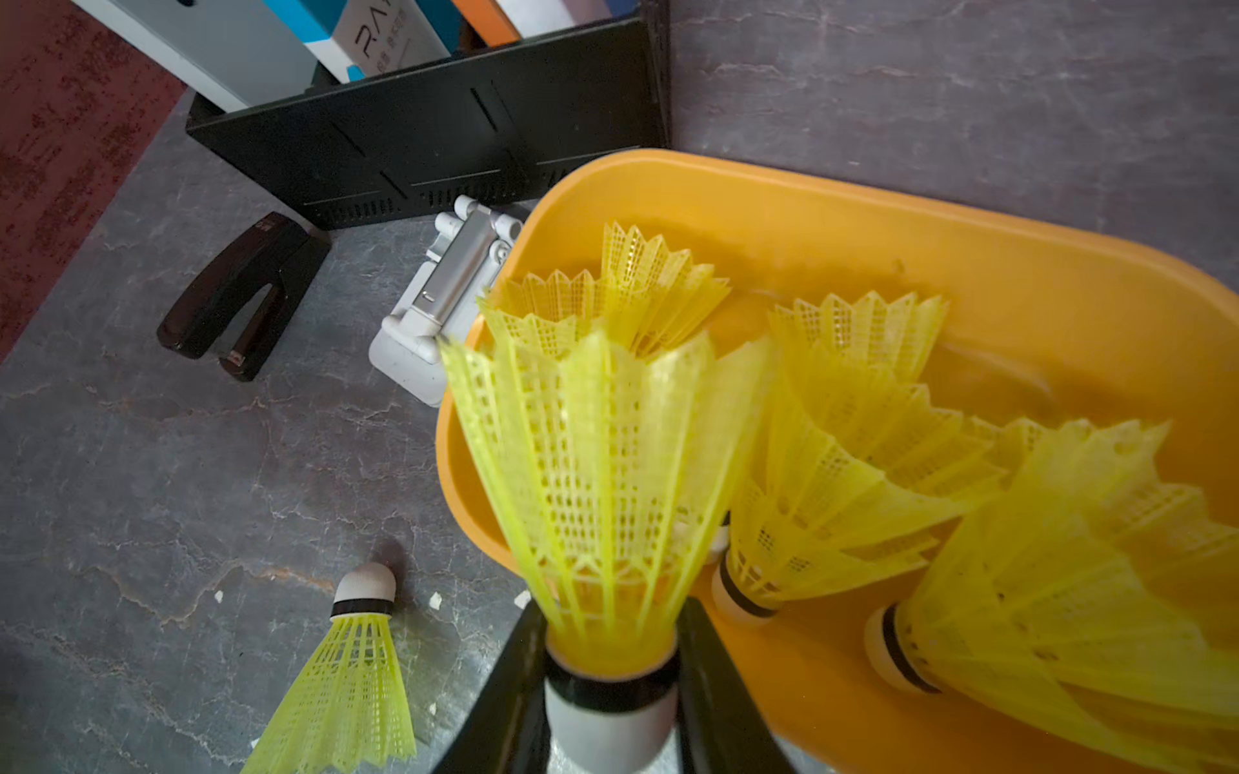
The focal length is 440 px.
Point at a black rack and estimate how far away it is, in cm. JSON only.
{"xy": [479, 124], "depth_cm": 22.5}
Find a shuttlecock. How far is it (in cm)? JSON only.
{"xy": [342, 721], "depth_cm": 17.7}
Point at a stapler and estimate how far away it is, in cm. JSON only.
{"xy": [273, 256], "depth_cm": 28.0}
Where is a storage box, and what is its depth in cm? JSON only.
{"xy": [1090, 329], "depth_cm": 15.0}
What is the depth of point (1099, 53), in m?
0.215
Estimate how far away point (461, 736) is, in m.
0.062
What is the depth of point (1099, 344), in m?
0.151
